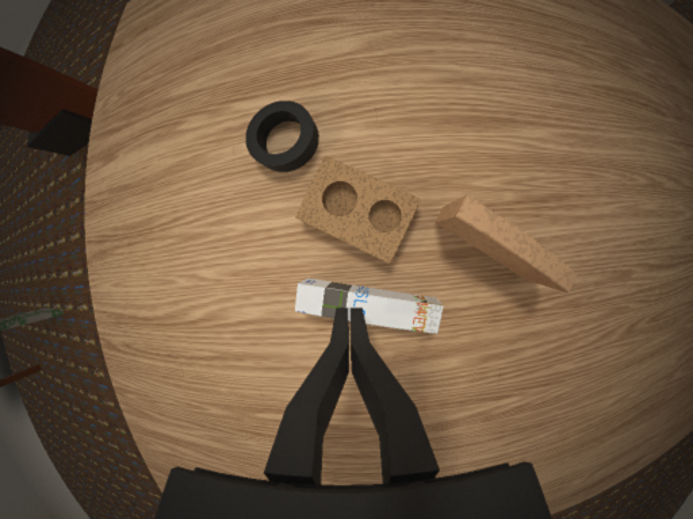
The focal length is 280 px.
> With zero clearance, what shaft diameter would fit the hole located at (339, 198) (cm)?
approximately 2.2 cm
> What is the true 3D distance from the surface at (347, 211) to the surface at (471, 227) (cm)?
approximately 8.1 cm
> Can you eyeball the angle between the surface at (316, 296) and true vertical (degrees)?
approximately 90°
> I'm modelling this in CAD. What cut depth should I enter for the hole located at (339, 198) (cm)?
approximately 1.1 cm
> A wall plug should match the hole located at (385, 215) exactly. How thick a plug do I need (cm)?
approximately 2.0 cm
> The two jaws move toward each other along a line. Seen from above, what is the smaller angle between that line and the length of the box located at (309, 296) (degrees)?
approximately 9°
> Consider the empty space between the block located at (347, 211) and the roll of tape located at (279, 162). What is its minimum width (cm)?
approximately 1.4 cm
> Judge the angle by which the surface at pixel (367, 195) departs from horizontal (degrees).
approximately 1°
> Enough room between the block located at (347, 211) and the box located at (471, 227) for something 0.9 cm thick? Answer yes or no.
yes
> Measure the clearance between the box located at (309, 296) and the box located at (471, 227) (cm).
approximately 4.4 cm
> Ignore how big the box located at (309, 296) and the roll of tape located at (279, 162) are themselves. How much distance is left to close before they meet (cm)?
approximately 7.7 cm
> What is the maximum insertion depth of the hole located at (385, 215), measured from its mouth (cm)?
approximately 1.0 cm
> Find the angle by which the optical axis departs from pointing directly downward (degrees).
approximately 7°
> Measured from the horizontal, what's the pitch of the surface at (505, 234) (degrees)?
approximately 0°
